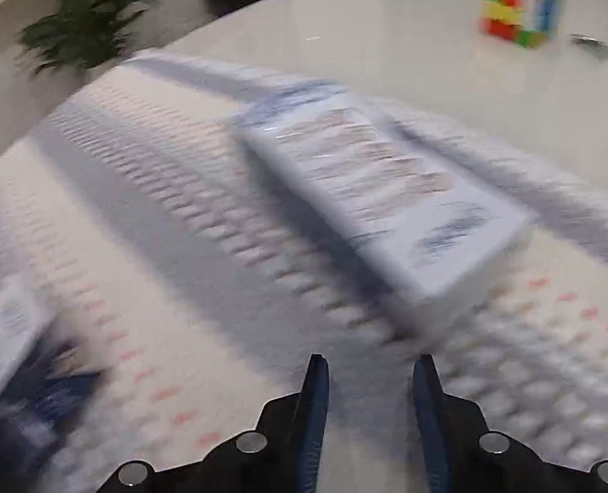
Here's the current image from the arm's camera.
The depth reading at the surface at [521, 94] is 22.8 cm.
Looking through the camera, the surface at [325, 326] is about 13.9 cm away.
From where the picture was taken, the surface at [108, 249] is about 18.6 cm away.
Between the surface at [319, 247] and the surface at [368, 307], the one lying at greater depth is the surface at [319, 247].
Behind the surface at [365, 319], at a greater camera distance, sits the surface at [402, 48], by 15.2 cm.
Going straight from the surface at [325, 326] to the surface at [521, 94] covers 21.4 cm.
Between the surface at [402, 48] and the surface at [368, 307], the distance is 24.6 cm.
